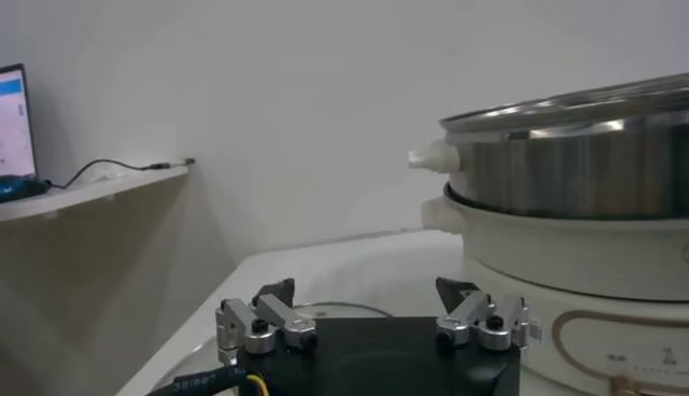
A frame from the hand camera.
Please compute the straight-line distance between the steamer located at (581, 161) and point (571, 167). A string stretched from the steamer located at (581, 161) to point (571, 167) would measure 7 millimeters.
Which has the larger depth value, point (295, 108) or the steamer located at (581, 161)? Of point (295, 108) and the steamer located at (581, 161), the one sitting further away is point (295, 108).
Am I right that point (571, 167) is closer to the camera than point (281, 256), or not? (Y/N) Y
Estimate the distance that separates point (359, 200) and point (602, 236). Point (359, 200) and point (602, 236) sit about 522 millimeters from each other.
